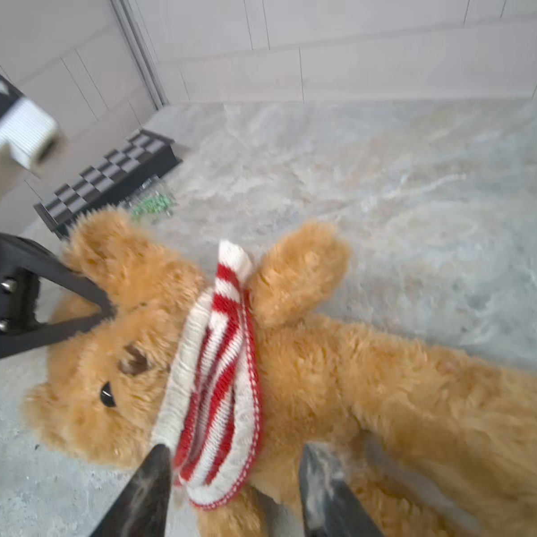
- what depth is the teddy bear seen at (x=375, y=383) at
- 6.2 inches
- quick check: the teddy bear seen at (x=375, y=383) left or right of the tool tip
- Right
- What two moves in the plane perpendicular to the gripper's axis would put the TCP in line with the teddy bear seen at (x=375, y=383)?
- Right 3.1 inches, down 0.9 inches
